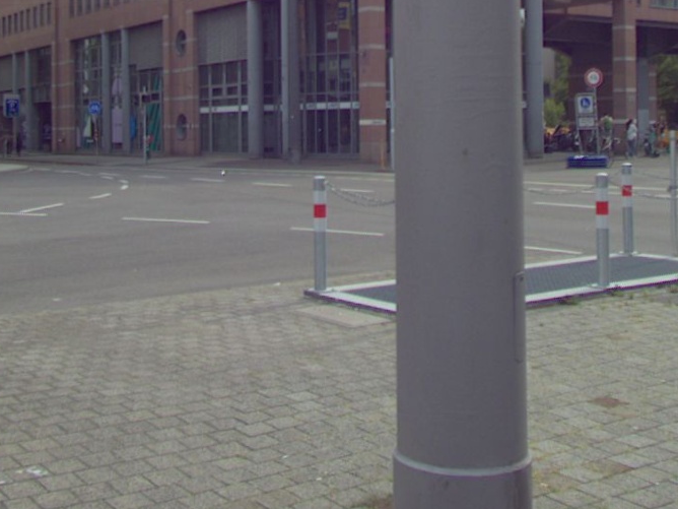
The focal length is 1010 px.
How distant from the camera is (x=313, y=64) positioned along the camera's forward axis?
148 ft

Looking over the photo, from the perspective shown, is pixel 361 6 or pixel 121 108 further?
pixel 121 108

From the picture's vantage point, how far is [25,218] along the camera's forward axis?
16.2m

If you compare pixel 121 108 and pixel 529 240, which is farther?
pixel 121 108

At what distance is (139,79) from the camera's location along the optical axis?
53462mm

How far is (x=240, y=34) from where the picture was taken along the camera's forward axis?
1731 inches

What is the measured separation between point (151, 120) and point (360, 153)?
15.8m

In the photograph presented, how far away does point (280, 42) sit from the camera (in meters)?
40.7

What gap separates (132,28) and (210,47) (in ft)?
29.1

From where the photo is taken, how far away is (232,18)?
44287mm

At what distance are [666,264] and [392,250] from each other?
3.73 metres

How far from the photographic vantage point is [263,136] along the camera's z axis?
143 ft

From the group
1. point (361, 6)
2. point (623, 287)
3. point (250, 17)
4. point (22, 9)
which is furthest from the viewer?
point (22, 9)

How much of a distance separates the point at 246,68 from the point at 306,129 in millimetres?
4344

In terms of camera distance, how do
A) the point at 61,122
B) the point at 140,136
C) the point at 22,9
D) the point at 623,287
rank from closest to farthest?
the point at 623,287 → the point at 140,136 → the point at 61,122 → the point at 22,9

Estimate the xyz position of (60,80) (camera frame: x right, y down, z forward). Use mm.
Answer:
(-17652, -10582, 62511)

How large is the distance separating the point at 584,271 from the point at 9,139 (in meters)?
59.7

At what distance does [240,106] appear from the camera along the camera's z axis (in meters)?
44.5

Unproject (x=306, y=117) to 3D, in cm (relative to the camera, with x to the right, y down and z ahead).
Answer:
(-140, -557, 4205)

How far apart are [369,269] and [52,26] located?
186 feet

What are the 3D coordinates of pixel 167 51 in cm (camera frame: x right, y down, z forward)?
(-856, -980, 4936)

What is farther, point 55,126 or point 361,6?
point 55,126

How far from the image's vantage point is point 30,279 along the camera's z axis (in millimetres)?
10356
